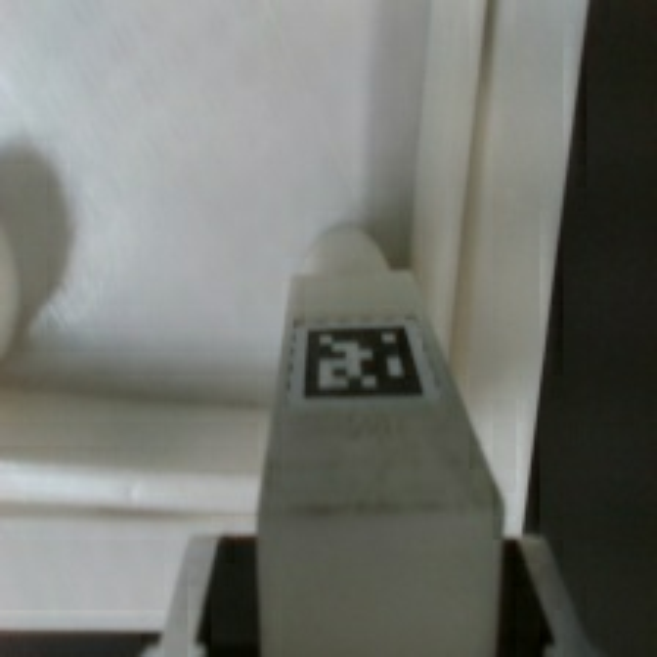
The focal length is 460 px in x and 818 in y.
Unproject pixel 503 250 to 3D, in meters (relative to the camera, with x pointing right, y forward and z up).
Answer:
(0.043, 0.118, 0.010)

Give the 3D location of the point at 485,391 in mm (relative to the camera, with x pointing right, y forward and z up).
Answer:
(41, 125, -10)

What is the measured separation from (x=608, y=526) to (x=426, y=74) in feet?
0.376

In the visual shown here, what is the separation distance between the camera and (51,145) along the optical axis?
132 millimetres

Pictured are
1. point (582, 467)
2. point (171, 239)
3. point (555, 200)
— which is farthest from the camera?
point (582, 467)

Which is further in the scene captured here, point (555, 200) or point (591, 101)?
point (591, 101)

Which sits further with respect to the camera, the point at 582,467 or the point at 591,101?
the point at 582,467

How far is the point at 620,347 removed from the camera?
6.09 inches

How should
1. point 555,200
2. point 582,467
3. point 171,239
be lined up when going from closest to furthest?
1. point 555,200
2. point 171,239
3. point 582,467

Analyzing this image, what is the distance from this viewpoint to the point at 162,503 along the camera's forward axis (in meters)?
0.126

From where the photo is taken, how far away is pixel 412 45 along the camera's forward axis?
0.131m

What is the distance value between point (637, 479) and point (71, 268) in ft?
0.630

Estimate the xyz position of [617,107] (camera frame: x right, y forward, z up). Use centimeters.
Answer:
(8.5, 14.0, 3.7)

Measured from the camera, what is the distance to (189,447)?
133 mm

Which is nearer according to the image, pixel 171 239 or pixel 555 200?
pixel 555 200

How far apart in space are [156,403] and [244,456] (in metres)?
0.035

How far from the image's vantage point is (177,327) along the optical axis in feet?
0.470

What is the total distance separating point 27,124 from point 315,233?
0.271ft

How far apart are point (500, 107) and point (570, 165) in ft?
0.148

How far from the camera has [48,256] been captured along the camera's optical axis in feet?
0.451

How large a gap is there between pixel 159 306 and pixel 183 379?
0.015 metres

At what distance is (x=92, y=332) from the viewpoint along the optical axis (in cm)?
14.2

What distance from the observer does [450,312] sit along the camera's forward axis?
0.395 ft
